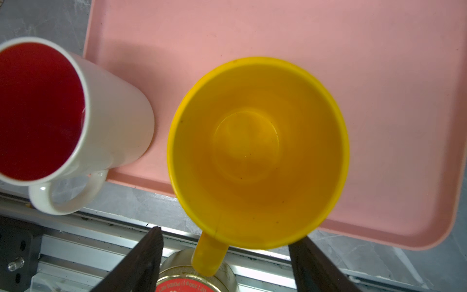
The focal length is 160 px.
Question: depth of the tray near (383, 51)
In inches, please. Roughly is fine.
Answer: Looks like 6 inches.

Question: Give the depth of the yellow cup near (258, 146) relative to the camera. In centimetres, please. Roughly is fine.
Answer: Approximately 16 centimetres.

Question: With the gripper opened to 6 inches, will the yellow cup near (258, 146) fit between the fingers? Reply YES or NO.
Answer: YES

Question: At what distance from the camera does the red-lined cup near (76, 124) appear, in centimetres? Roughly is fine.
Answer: 17 centimetres.

